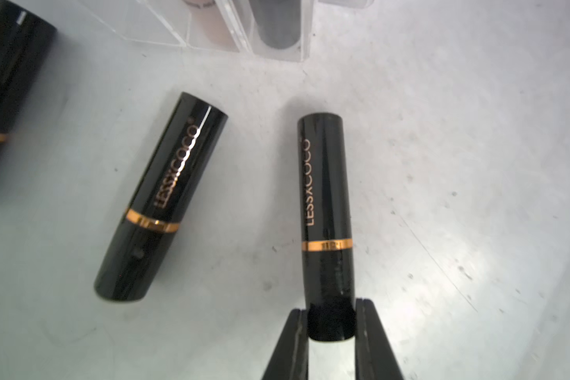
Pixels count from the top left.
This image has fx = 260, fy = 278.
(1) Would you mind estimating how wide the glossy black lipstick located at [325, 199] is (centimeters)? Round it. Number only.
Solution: 2
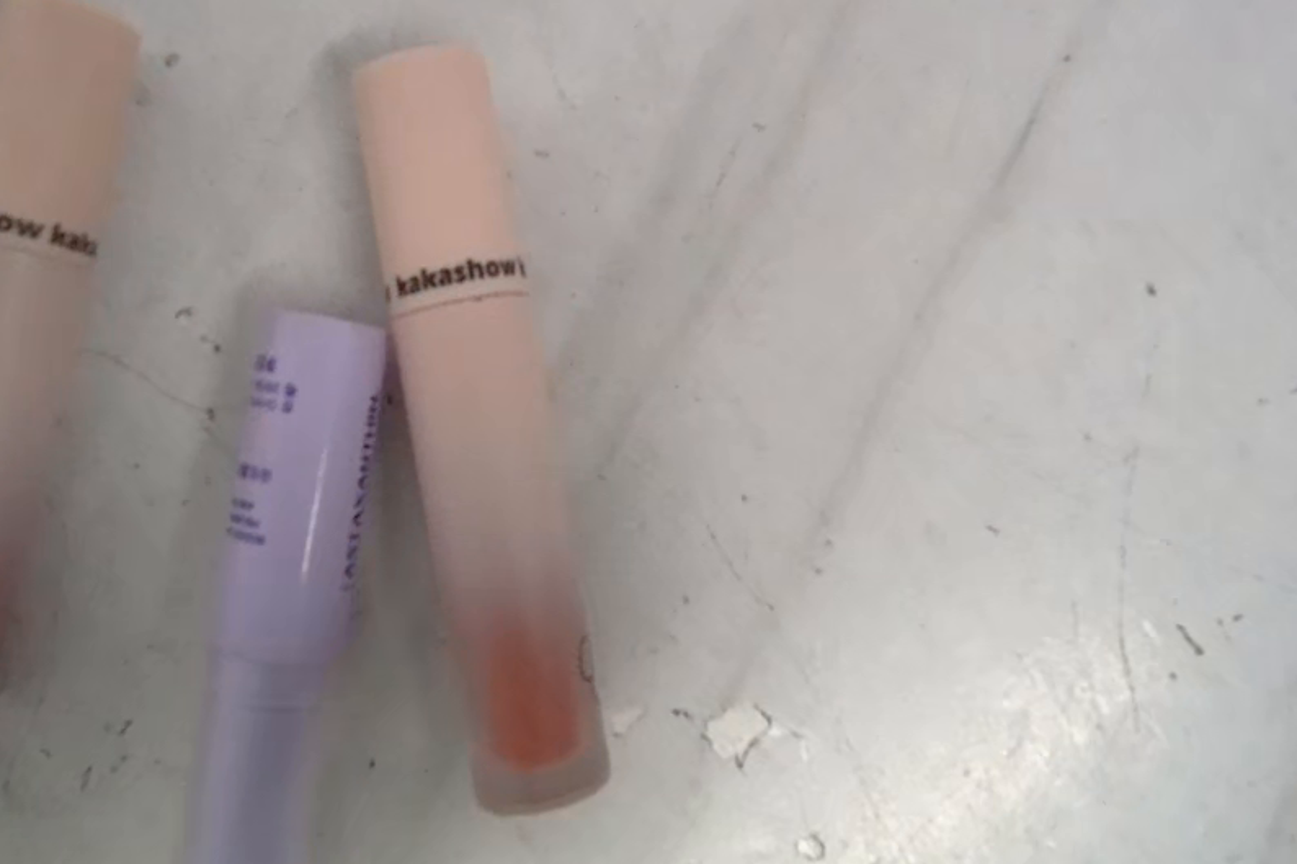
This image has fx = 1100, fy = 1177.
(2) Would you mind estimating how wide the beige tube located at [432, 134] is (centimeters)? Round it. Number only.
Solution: 2
